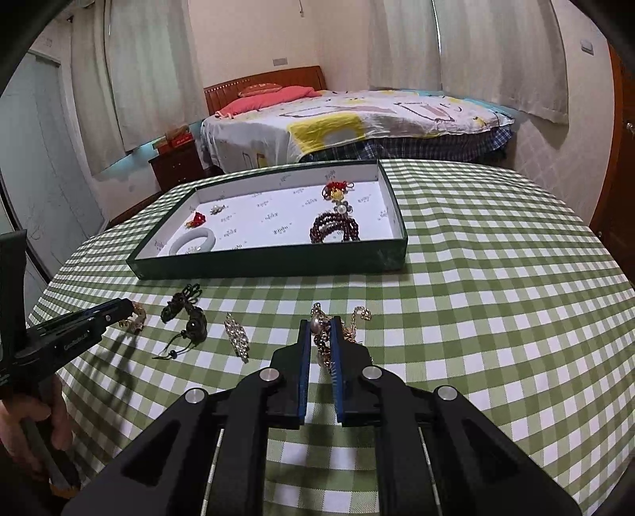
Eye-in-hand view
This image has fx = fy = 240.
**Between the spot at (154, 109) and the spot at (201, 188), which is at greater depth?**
Of the pair the spot at (154, 109) and the spot at (201, 188), the one farther out is the spot at (154, 109).

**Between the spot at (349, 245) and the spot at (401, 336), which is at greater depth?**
Of the pair the spot at (349, 245) and the spot at (401, 336), the one farther out is the spot at (349, 245).

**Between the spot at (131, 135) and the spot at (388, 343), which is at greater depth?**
Of the pair the spot at (131, 135) and the spot at (388, 343), the one farther out is the spot at (131, 135).

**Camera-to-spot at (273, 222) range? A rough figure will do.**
The spot at (273, 222) appears at a camera distance of 31cm.

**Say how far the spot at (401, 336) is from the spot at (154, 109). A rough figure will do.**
Going straight from the spot at (401, 336) to the spot at (154, 109) covers 262cm.

